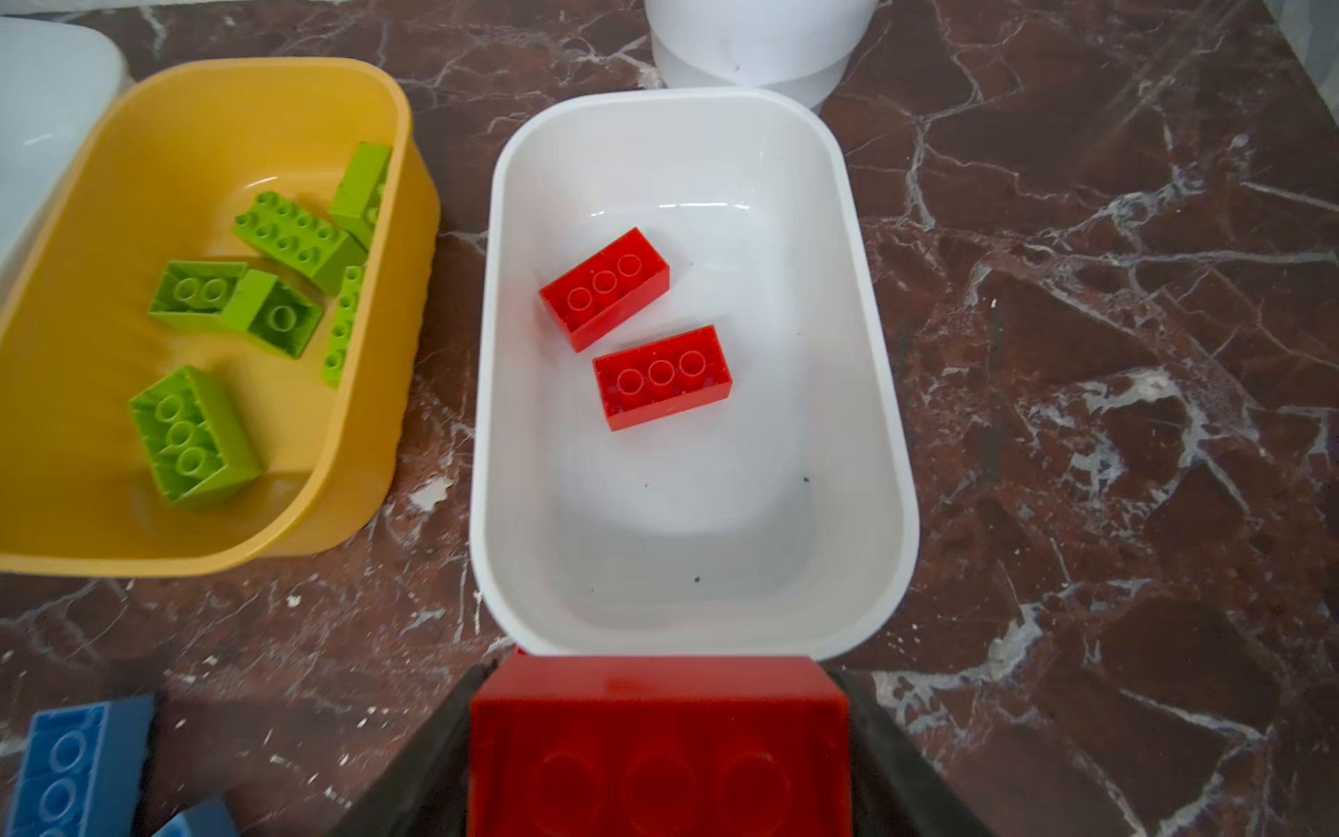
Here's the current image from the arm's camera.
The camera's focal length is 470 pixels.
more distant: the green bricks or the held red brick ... The green bricks.
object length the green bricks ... 0.069 m.
